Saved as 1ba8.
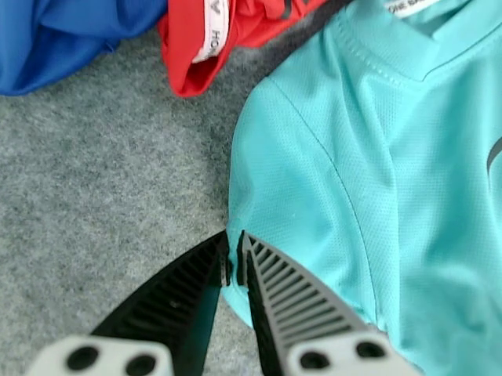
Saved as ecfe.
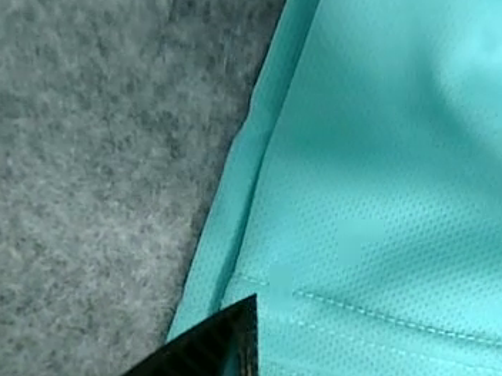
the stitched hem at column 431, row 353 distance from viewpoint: 15 cm.
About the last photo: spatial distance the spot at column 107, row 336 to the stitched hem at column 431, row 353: 7 cm.
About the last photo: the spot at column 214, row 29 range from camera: 14 cm.
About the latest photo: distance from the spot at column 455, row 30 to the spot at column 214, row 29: 5 cm.
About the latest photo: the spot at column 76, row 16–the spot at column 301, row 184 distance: 6 cm.
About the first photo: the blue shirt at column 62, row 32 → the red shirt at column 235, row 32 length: 8 cm.
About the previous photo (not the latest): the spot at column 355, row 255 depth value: 17 cm.
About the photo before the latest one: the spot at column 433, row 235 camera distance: 19 cm.
